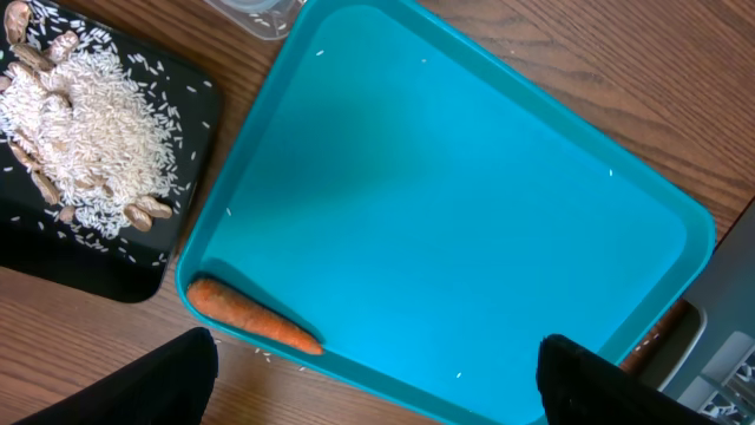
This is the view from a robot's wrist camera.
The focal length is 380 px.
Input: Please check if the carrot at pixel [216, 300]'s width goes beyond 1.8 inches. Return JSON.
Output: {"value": false}
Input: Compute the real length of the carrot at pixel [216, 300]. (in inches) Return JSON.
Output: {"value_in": 5.0}
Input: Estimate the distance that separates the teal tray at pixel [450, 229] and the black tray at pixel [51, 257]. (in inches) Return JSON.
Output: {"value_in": 12.7}
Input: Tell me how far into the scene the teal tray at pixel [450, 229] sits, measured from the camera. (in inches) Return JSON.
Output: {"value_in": 13.0}
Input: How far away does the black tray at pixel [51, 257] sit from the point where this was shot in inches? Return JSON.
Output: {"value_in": 11.8}
